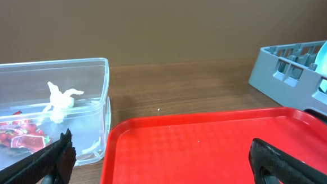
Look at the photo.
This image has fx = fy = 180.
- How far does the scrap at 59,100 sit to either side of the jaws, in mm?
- Left 214 mm
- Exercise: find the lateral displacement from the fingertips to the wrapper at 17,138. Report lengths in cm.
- Left 19.4 cm
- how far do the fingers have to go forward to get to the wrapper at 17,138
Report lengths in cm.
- About 11.4 cm
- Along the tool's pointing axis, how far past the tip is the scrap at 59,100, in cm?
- About 25.4 cm
